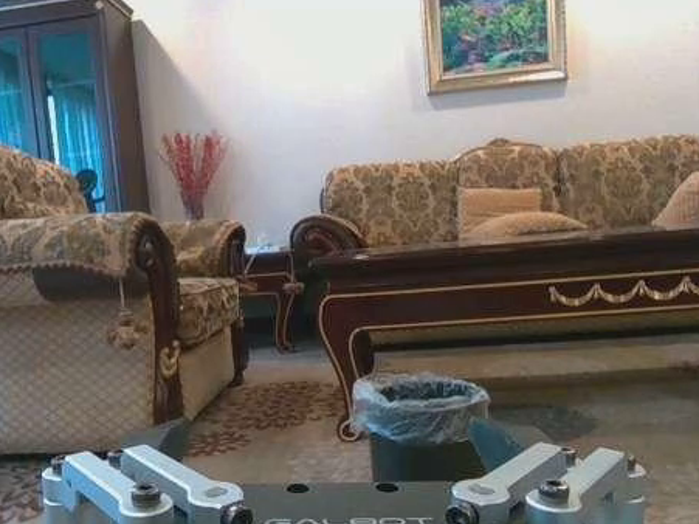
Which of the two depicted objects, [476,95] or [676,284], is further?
[476,95]

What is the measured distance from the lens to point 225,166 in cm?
389.4

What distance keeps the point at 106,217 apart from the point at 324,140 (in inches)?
98.85

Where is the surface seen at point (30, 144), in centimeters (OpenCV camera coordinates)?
(-190.5, -70.1, 352.4)

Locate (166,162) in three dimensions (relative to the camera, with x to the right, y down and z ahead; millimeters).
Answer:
(-1189, -649, 3918)

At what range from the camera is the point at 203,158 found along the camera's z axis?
3.819 metres

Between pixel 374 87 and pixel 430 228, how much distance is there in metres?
0.999

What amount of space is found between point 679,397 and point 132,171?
311.9 centimetres

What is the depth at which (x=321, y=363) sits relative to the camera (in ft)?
9.125

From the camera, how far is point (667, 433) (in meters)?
1.626

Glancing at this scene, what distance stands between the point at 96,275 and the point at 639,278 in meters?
1.373

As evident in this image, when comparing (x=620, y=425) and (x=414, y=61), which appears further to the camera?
(x=414, y=61)

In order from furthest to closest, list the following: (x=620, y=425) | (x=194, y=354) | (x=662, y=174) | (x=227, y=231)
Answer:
1. (x=662, y=174)
2. (x=227, y=231)
3. (x=194, y=354)
4. (x=620, y=425)

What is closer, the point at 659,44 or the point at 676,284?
the point at 676,284

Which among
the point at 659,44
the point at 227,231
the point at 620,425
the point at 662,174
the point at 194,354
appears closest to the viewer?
the point at 620,425

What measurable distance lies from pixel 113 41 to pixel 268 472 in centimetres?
304.1

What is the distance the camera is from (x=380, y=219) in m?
3.515

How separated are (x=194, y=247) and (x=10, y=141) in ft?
6.444

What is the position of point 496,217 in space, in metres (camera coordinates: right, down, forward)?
(0.784, -0.233, 3.368)

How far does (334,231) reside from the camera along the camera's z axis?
2934 mm

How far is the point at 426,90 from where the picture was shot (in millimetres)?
3819

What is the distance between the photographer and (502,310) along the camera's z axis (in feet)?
5.485

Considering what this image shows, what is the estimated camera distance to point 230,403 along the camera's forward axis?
2186 millimetres
